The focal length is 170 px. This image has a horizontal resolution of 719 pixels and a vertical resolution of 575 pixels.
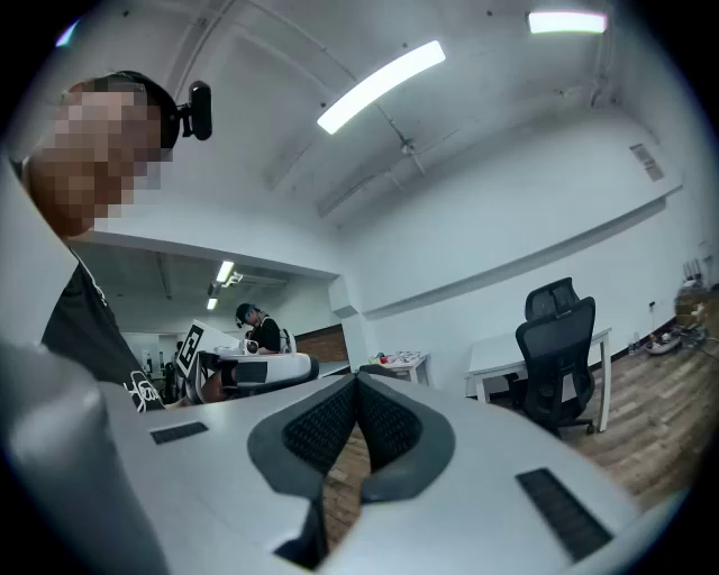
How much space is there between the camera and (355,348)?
248.7 cm

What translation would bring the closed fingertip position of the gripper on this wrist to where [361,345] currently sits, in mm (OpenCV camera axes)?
(34, 796, 2327)

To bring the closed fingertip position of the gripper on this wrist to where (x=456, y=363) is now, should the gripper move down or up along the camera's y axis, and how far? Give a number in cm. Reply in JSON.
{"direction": "down", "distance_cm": 85.4}

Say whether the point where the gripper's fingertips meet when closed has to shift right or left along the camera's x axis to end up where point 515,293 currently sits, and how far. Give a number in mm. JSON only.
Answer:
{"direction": "right", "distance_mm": 1670}

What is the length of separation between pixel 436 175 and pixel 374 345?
255.9 cm

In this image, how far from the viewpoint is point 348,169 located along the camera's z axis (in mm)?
2072

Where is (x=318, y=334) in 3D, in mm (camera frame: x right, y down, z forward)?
(-796, 901, 3197)

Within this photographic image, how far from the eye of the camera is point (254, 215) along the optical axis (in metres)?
1.70

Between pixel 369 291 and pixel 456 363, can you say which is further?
pixel 369 291

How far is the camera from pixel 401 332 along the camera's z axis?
7.290 ft

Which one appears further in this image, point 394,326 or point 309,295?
point 309,295

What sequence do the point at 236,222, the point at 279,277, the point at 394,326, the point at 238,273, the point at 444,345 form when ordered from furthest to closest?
the point at 279,277 → the point at 238,273 → the point at 394,326 → the point at 444,345 → the point at 236,222

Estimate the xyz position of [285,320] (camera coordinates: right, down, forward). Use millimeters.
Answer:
(-1743, 776, 3809)

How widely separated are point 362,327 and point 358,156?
2372 mm

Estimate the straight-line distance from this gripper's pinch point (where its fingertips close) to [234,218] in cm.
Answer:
207.5

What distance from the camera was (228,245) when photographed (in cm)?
139.6

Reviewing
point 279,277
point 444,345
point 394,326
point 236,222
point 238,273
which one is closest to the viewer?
point 236,222

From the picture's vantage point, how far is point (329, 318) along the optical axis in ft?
9.76

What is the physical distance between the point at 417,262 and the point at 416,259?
0.111ft

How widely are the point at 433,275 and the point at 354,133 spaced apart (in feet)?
6.38

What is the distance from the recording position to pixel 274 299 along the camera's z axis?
4.19m

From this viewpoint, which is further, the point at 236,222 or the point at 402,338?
the point at 402,338

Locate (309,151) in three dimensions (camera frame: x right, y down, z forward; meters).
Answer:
(-0.584, -1.609, 1.631)

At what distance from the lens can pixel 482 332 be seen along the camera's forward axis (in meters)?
1.63

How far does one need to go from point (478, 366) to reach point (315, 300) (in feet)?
9.33

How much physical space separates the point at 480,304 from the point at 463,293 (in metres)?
0.23

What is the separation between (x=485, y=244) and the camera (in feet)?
5.14
